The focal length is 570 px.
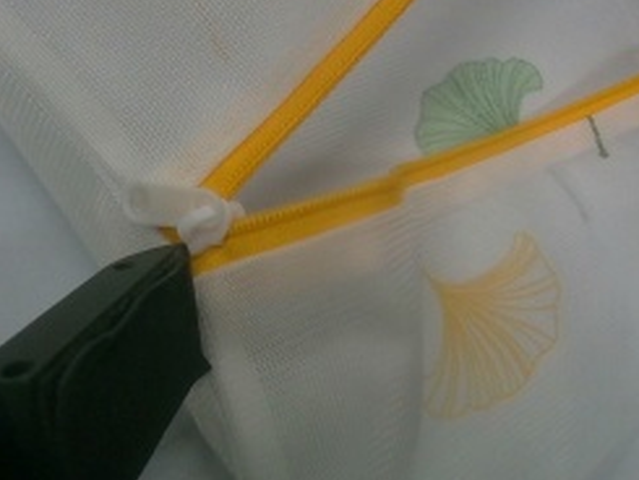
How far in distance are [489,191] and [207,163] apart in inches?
3.01

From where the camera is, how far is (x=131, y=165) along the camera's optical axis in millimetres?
107

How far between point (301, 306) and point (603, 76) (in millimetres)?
136

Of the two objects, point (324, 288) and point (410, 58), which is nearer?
point (324, 288)

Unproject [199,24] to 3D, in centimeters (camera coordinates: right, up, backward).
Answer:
(-2.9, 5.3, -14.2)

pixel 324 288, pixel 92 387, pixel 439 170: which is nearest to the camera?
pixel 92 387

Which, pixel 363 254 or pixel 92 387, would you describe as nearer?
pixel 92 387

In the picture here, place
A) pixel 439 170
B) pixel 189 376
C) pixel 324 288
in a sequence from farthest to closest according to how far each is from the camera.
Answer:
pixel 439 170 > pixel 324 288 > pixel 189 376

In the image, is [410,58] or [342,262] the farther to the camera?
[410,58]

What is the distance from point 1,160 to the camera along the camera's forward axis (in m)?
0.123

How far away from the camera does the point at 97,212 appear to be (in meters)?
0.106

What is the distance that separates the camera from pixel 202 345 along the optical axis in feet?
0.331

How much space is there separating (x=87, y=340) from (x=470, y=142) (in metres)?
0.116

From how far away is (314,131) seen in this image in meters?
0.142

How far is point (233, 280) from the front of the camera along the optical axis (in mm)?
106

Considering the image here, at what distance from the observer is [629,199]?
0.544 ft

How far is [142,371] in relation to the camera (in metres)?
0.078

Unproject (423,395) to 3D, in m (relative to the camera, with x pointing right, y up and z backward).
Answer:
(0.022, -0.033, -0.118)

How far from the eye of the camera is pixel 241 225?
11.1 centimetres

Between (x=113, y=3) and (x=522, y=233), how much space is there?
0.114m

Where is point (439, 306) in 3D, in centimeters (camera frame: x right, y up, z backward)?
(2.8, -1.5, -12.7)

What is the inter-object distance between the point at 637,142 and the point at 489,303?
3.55 inches

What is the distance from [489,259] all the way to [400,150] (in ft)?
0.118
